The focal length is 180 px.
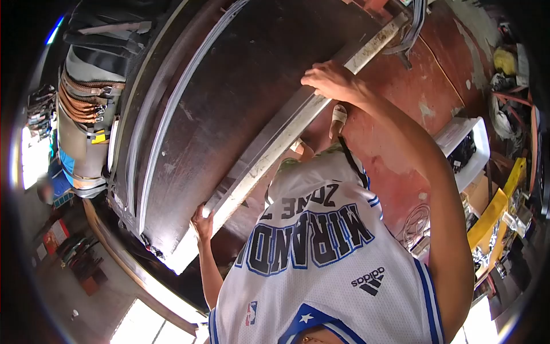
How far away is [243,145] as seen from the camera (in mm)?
525

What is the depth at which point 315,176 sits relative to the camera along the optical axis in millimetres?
453

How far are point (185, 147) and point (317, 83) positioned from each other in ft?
1.59

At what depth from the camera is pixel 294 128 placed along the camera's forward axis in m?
0.48

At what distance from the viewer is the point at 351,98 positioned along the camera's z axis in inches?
11.40

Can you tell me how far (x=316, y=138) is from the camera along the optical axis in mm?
1326

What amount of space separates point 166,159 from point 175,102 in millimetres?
231

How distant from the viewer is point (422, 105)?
1065 mm

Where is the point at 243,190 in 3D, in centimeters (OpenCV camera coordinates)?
(-13.8, 5.9, 57.8)

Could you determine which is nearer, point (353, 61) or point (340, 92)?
point (340, 92)

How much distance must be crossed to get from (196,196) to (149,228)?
1.721 feet

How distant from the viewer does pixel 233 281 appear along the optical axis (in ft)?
0.79

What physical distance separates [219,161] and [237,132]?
120 millimetres

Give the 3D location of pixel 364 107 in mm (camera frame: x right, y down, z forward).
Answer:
(149, -121, 289)

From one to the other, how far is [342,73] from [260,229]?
0.34 m

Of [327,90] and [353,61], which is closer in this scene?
[327,90]

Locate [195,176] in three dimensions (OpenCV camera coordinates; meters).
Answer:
(-0.323, 0.015, 0.582)

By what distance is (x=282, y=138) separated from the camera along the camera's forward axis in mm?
493

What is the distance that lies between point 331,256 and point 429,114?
5.116ft

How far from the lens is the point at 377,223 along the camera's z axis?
0.27 metres
